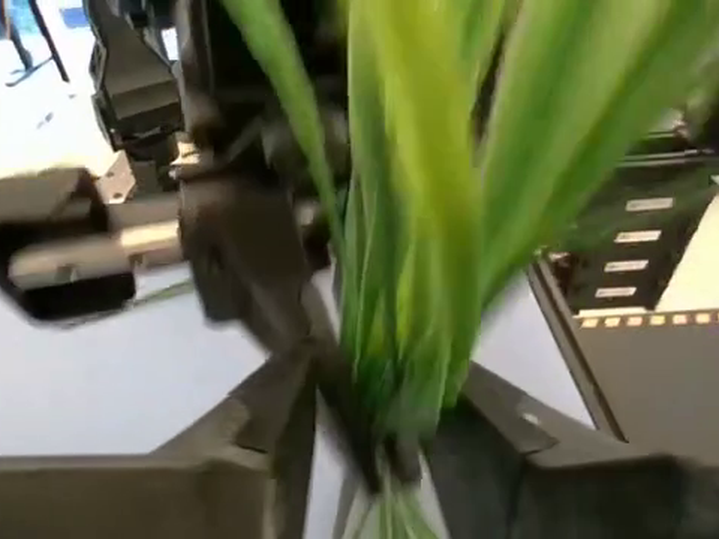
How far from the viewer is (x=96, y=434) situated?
315 millimetres

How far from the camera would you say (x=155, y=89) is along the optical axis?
441 mm

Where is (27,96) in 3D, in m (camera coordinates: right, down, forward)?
(-2.543, -1.328, 3.494)

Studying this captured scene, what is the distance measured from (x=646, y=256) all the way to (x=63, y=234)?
60.3 cm

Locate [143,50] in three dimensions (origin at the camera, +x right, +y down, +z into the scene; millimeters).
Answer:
(-196, -199, 424)

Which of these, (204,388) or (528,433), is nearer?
(528,433)

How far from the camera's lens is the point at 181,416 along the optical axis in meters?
0.323

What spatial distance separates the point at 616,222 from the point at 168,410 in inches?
19.15

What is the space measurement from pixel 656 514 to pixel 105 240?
134 millimetres

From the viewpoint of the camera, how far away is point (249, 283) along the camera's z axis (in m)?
0.120

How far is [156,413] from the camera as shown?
1.069ft

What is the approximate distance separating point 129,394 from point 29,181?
26.2 centimetres

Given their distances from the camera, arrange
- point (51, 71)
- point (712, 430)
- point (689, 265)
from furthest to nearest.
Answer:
point (51, 71) > point (689, 265) > point (712, 430)

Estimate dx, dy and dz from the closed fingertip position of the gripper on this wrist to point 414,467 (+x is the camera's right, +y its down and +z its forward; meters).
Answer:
(0.011, 0.024, -0.001)

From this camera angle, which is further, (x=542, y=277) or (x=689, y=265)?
(x=689, y=265)

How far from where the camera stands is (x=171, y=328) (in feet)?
1.275

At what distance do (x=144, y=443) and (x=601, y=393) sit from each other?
301 mm

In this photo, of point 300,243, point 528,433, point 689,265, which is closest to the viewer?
point 528,433

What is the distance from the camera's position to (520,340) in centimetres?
36.5

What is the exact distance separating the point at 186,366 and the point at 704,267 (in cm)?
174.4

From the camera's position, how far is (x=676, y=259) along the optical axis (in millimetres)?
577

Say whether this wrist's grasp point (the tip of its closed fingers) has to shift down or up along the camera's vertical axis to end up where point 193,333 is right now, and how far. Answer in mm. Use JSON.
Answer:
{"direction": "down", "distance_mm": 32}

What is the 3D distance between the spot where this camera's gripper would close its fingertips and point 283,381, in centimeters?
3.3

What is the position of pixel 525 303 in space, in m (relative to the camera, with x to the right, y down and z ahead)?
(0.129, 0.027, 0.395)

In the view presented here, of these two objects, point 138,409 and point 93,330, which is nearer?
point 138,409

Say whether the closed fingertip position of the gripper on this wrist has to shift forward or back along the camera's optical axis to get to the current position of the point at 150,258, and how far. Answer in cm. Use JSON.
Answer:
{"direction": "forward", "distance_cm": 2.6}

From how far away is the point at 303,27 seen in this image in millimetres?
114
